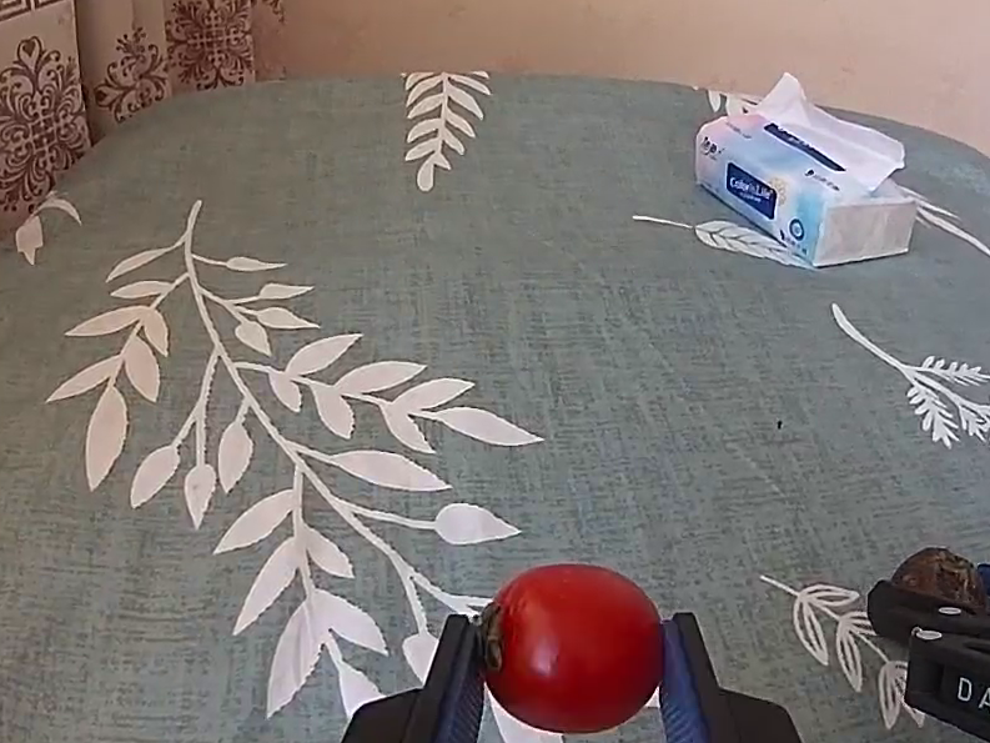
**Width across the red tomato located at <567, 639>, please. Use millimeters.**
27 millimeters.

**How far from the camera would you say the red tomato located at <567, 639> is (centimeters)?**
11.0 centimeters.

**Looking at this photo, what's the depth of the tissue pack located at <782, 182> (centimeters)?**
42.4 centimeters.

